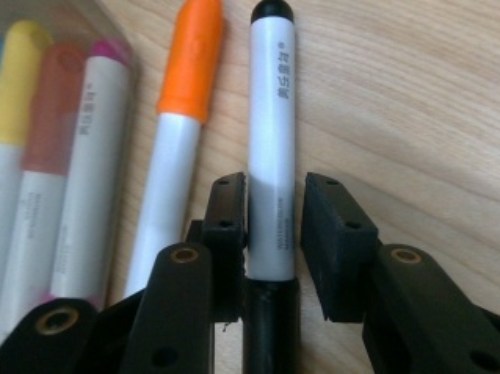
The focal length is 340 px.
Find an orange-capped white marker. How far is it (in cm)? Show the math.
Location: (182, 105)
Opposite edges: (153, 144), (195, 151)
Size in the image = √((195 − 153)² + (151 − 144)²) = 43 px
Actual size ≈ 1.4 cm
Depth = focal length × actual size / size in the image = 340 × 1.4 / 43 = 11.1 cm
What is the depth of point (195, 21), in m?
0.11
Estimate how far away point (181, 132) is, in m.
0.11
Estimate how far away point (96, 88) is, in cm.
11.6
